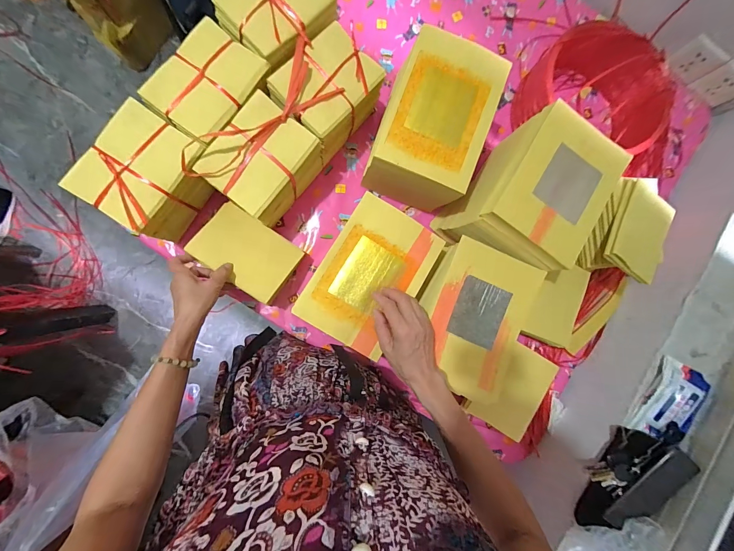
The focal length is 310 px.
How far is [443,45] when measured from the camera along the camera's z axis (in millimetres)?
501

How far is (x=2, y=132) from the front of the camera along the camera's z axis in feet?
3.800

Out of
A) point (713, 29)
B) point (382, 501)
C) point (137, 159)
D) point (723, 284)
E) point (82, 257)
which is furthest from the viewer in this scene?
point (82, 257)

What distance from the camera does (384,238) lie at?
51.0cm

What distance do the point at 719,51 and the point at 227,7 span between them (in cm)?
102.9

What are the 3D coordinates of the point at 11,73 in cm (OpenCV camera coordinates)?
(-133.4, -75.7, 116.4)

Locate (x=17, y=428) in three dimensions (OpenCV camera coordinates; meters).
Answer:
(-0.898, 0.391, 0.795)

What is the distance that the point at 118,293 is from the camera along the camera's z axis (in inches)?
48.50

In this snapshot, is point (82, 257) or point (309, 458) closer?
point (309, 458)

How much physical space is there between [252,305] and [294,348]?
0.471 feet

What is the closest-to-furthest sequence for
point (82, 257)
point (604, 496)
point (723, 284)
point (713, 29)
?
point (604, 496)
point (723, 284)
point (713, 29)
point (82, 257)

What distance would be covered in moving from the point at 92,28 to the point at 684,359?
2.019 meters

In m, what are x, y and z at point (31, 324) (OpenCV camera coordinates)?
(-1.007, 0.147, 0.931)

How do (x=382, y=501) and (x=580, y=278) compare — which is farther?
(x=580, y=278)

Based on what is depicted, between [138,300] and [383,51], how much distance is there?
127.1cm

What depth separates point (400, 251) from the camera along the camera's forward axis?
0.512 meters

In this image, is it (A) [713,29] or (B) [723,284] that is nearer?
(B) [723,284]

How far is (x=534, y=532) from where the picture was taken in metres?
0.351

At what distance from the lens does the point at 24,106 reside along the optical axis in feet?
3.848

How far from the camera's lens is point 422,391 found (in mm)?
419

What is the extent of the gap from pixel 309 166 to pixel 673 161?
885 millimetres

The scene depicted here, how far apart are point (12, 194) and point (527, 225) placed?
1.722 metres

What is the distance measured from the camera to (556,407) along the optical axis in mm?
666
